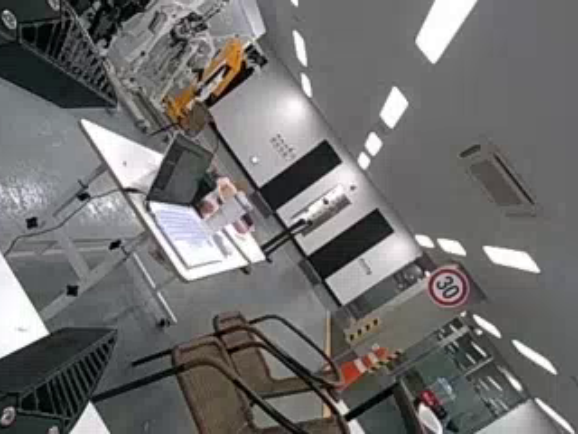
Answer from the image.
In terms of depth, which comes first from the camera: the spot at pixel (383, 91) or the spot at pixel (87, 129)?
The spot at pixel (87, 129)

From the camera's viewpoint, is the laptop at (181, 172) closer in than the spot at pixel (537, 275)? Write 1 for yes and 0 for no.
1

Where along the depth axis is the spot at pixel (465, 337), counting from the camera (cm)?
1020 centimeters

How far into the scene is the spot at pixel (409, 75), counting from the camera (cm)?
437 centimeters

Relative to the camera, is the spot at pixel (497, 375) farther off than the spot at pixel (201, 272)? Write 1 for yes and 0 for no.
1

